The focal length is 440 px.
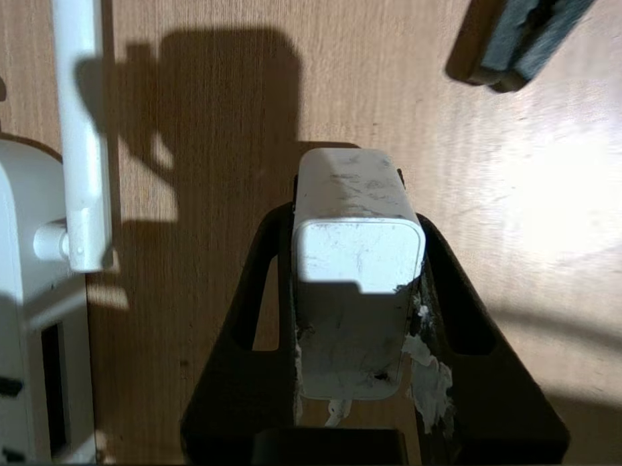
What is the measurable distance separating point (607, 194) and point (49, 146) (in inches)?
8.91

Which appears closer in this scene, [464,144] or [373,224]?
[373,224]

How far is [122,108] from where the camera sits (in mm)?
183

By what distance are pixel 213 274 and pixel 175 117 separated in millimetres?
68

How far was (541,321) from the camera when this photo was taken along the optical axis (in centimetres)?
16.6

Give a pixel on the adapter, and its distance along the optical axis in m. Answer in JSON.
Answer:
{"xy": [357, 255], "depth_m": 0.097}

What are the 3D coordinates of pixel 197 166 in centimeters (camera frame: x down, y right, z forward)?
(-2.8, -4.7, 18.1)

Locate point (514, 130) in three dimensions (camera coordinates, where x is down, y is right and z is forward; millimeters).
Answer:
(-37, 74, 157)

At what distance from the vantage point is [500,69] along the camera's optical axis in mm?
139

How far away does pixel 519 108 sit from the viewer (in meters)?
0.156

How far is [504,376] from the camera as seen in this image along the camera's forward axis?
7.5 cm

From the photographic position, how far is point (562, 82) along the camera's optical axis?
0.500ft

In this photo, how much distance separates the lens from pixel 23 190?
0.152m

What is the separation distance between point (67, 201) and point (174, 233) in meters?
0.044

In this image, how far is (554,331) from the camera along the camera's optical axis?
0.544 feet

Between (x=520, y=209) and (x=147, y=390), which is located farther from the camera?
(x=147, y=390)

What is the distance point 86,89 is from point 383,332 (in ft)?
0.445

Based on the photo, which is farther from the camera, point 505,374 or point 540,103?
point 540,103
